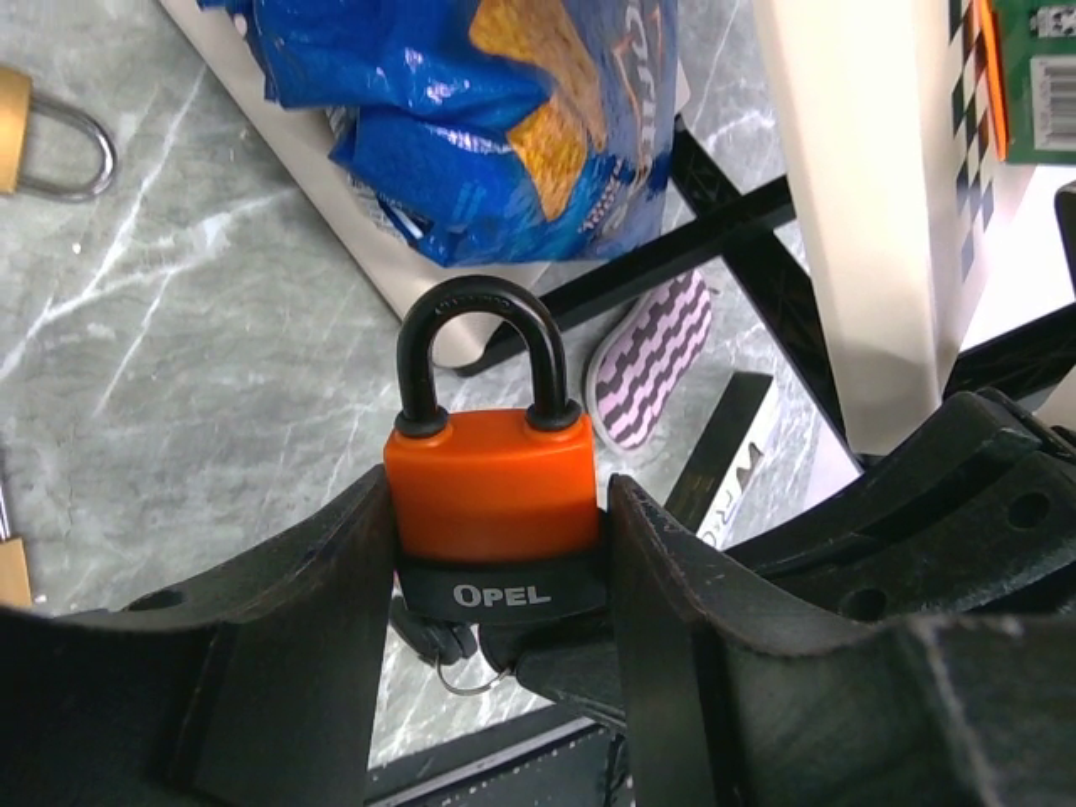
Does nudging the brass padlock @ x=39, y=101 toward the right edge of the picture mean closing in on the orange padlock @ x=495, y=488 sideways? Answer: yes
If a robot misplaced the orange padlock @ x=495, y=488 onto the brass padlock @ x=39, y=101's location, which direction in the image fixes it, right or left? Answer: right
